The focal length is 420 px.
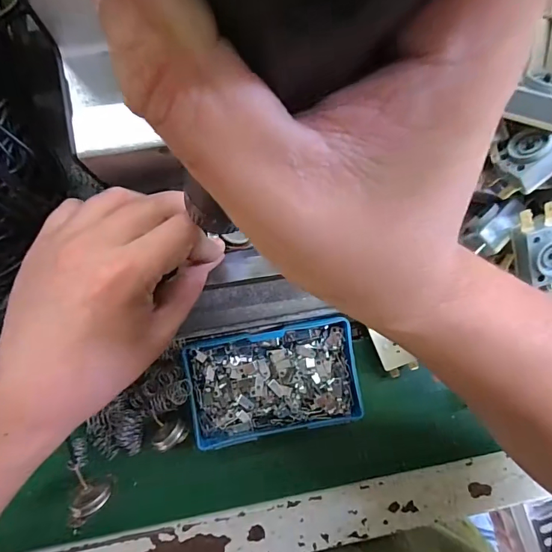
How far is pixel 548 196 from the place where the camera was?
26.8 cm

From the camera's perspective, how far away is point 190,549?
290mm

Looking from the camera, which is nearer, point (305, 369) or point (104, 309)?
point (104, 309)

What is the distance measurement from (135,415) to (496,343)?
0.761 feet

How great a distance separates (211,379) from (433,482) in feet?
0.59

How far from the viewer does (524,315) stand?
140mm

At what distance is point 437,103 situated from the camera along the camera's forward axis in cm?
7.5

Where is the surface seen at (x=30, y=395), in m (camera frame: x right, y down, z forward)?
(-0.108, 0.053, 0.183)

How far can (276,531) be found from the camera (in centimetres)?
29.6

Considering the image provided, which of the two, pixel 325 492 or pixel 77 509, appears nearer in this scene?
pixel 77 509

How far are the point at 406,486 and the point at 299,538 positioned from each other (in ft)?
0.28

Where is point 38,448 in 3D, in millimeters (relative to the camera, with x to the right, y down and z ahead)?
(-109, 79, 191)

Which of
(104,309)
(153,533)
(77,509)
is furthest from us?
(153,533)

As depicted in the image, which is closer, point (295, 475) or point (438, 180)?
point (438, 180)

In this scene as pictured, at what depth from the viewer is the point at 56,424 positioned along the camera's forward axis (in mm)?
194

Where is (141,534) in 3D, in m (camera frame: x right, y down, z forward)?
(-0.093, 0.179, 0.289)

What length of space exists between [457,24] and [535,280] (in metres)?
0.24

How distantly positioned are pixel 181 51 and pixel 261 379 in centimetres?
26.1

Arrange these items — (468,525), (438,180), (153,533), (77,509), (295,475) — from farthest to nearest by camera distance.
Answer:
(468,525), (295,475), (153,533), (77,509), (438,180)

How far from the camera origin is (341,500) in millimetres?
301

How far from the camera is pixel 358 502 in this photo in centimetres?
30.2

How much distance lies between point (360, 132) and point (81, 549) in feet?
1.09

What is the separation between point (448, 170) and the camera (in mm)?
86
